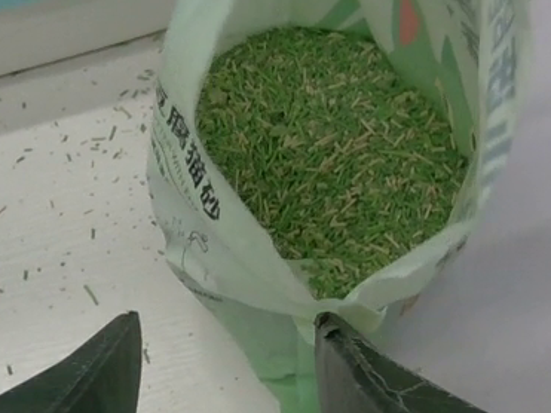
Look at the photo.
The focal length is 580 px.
Operator: Point 15,404 is how far from the camera?
Robot: approx. 83 mm
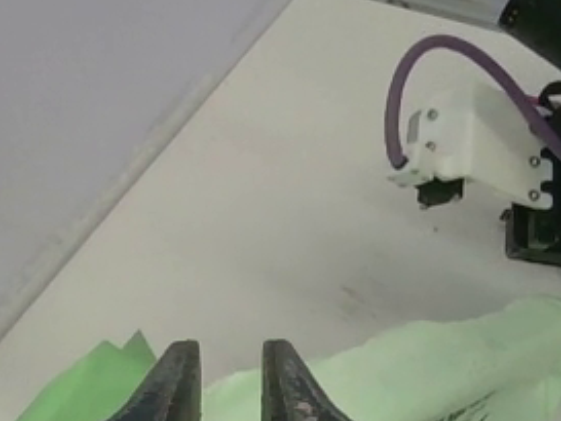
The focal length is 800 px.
Operator: Point 461,237 is how far from the camera?
Robot: approx. 590 mm
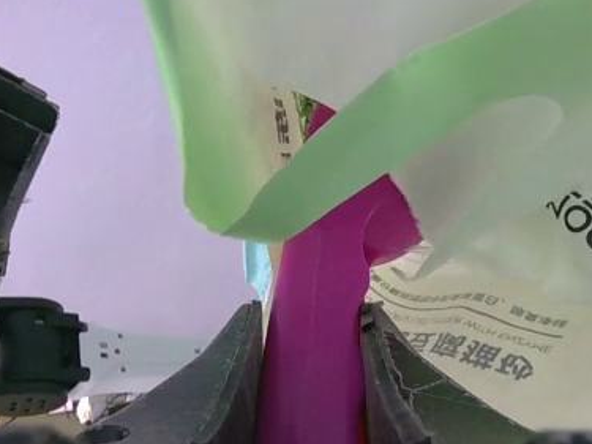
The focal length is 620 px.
Operator: Point 359,233 is how far from the camera?
Robot: approx. 150 mm
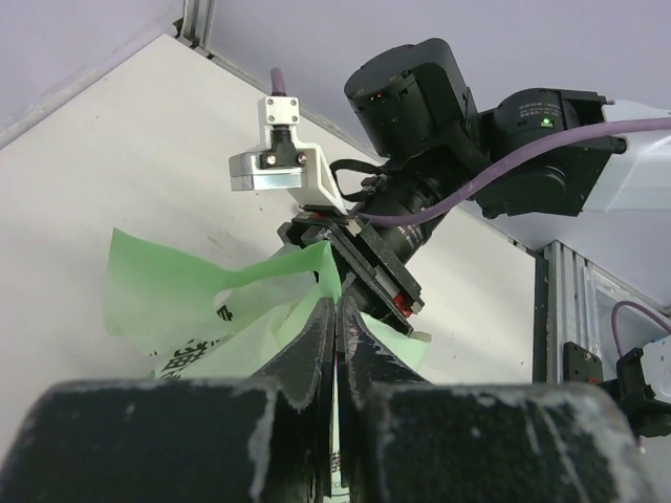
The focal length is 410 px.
Operator: Point 126,349 is how far from the camera?
Robot: approx. 377 mm
